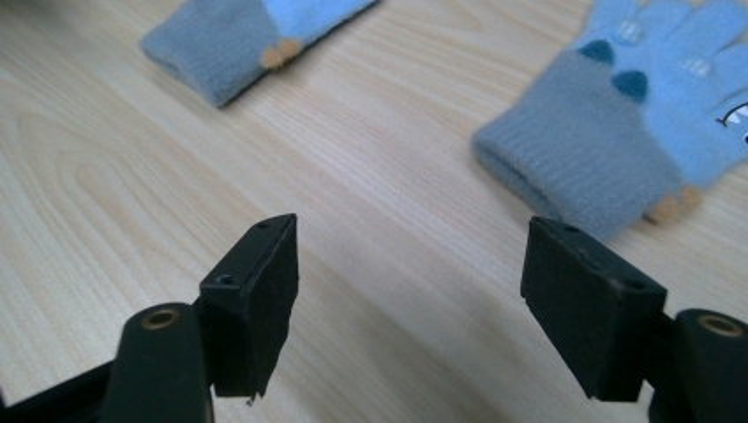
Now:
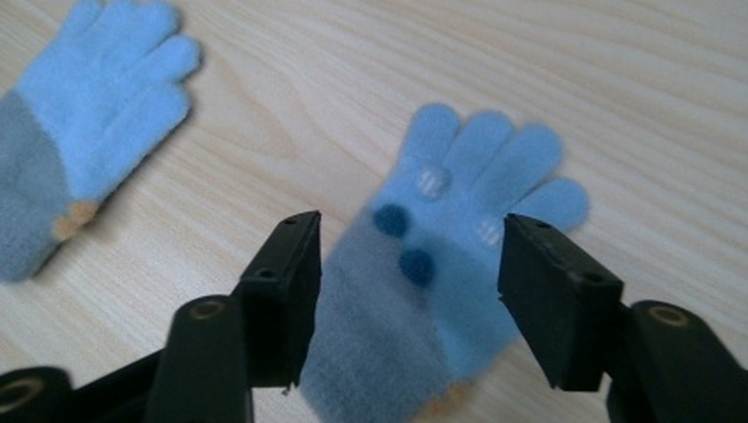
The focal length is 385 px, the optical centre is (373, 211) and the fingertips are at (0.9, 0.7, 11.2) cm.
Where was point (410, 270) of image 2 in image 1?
[625, 86]
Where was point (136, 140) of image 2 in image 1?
[338, 5]
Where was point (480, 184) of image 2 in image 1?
[675, 37]
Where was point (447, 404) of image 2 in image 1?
[679, 208]
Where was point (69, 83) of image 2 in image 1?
out of view
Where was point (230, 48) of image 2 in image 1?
out of view
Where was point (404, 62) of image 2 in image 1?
out of view
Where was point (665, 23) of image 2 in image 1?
out of view
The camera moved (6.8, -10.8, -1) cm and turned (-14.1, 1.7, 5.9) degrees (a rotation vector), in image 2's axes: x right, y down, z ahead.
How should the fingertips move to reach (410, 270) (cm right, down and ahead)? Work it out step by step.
Same point in image 1: (625, 86)
Lens distortion: small
Corrected for the turn = (625, 86) rotated by (14.1, -1.7, -5.9) degrees = (620, -56)
Disparity in y = -56 - 270 = -326 px
Pixels from centre = -56 - 211 = -267 px
Depth = (focal length * move down - pixels from centre * move ahead) / disparity = (385 * (-10.8) - (-267) * (-1)) / (-326) = (-4158 - 267) / (-326) = -4425 / (-326) = 13.6 cm
Right of the camera = (x - centre x) * depth / focal length = (410 - 373) * 13.6 / 385 = 1.3 cm
Down from the camera = (y - centre y) * depth / focal length = (270 - 211) * 13.6 / 385 = 2.1 cm
From the fingertips = (right, down, depth) - fingertips = (1.3, 2.1, 13.6) - (0.9, 0.7, 11.2) = (0.4, 1.4, 2.4) cm
Between the fingers? no
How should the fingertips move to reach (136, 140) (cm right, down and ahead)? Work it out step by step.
Same point in image 1: (338, 5)
Lens distortion: small
Corrected for the turn = (338, 5) rotated by (14.1, -1.7, -5.9) degrees = (288, -133)
Disparity in y = -133 - 140 = -273 px
Pixels from centre = -133 - 211 = -344 px
Depth = (focal length * move down - pixels from centre * move ahead) / disparity = (385 * (-10.8) - (-344) * (-1)) / (-273) = (-4158 - 344) / (-273) = -4502 / (-273) = 16.5 cm
Right of the camera = (x - centre x) * depth / focal length = (136 - 373) * 16.5 / 385 = -10.2 cm
Down from the camera = (y - centre y) * depth / focal length = (140 - 211) * 16.5 / 385 = -3.0 cm
From the fingertips = (right, down, depth) - fingertips = (-10.2, -3.0, 16.5) - (0.9, 0.7, 11.2) = (-11.1, -3.7, 5.3) cm
Between the fingers? no
